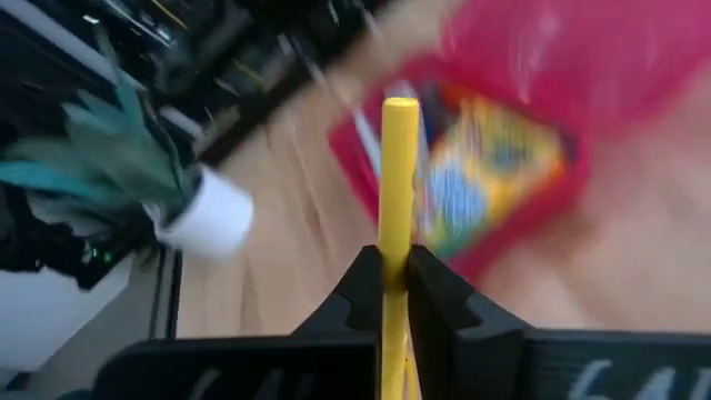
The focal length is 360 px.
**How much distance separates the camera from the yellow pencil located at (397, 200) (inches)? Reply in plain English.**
Relative to the camera, the yellow pencil located at (397, 200) sits at a depth of 3.7 in.

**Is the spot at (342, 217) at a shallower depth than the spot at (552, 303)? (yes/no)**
no

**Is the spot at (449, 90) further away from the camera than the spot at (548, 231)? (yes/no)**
yes

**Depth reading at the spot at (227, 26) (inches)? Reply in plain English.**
As far as I can tell, the spot at (227, 26) is 33.8 in from the camera.

